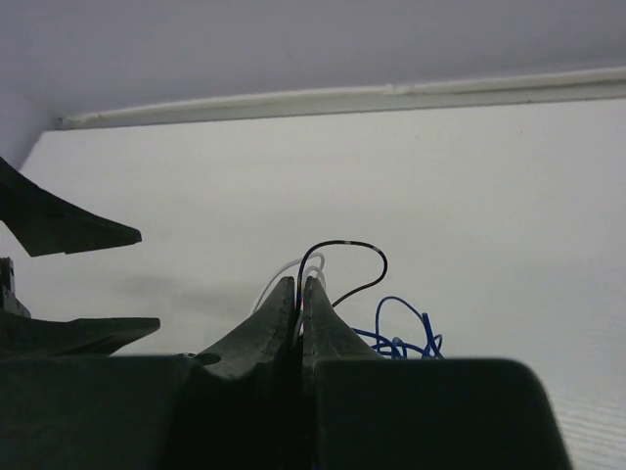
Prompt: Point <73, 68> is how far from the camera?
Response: 21.8 inches

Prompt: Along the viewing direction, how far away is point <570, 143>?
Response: 13.6 inches

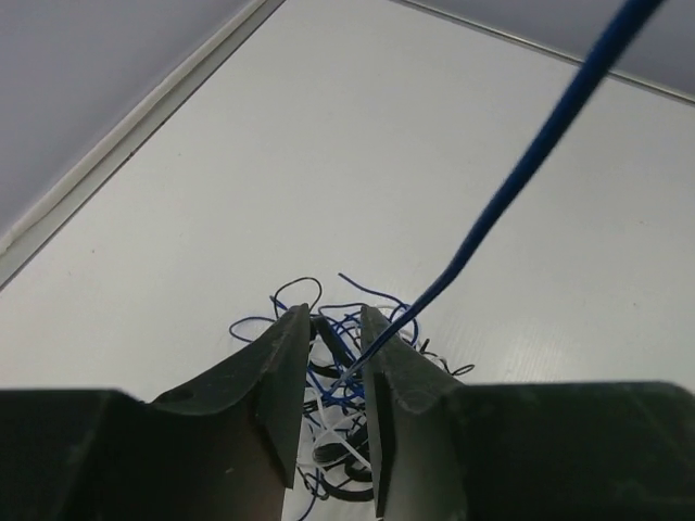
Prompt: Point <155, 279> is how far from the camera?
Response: 13.1 inches

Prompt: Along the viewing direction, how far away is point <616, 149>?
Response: 17.3 inches

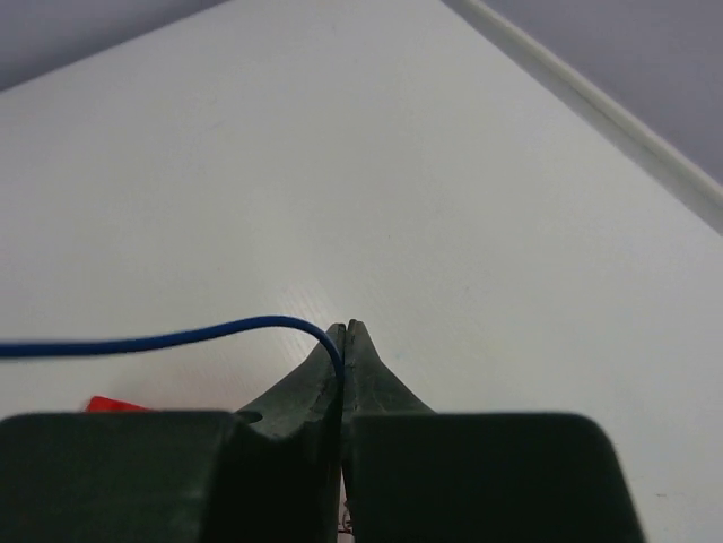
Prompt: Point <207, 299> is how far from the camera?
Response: 13.8 inches

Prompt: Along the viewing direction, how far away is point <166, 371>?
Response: 12.8 inches

